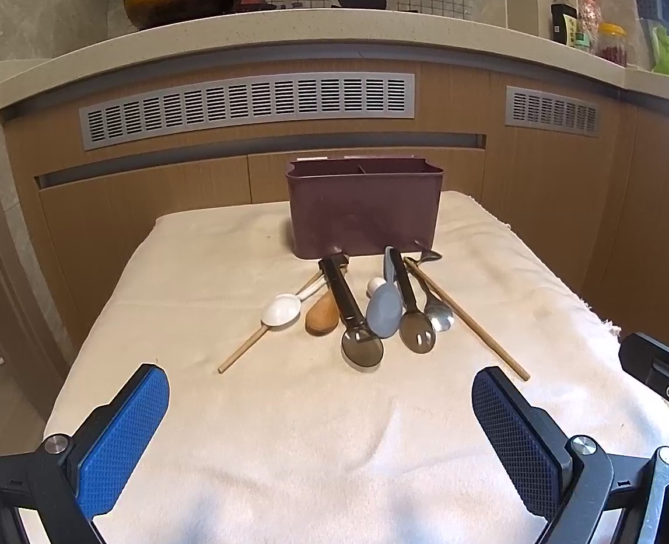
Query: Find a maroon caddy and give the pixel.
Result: (365, 216)
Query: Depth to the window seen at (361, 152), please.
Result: I can't see the window here.
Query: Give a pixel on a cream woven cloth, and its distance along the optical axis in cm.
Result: (260, 449), 21.3 centimetres
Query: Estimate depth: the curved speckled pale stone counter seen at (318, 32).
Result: 45.4 centimetres
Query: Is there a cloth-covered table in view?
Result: Yes
